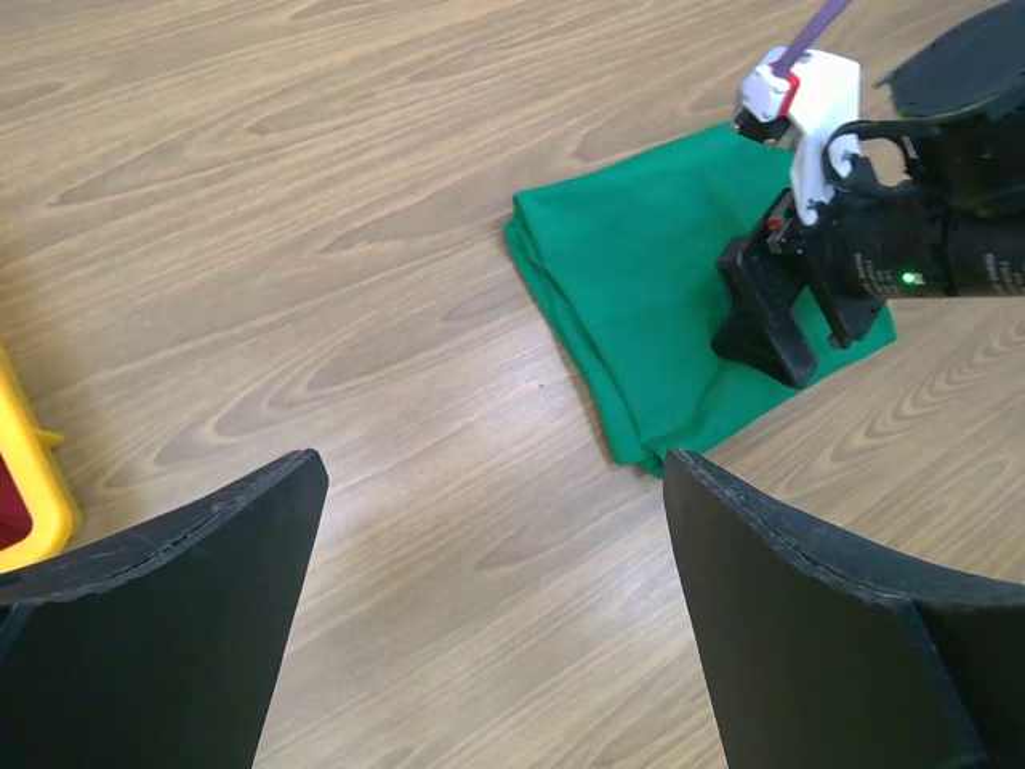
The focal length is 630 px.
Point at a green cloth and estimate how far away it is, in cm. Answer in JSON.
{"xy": [614, 247], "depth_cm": 43.8}
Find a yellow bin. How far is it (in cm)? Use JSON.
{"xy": [40, 516], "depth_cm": 28.2}
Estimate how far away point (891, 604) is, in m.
0.061
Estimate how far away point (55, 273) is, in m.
0.360
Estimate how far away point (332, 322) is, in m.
0.389
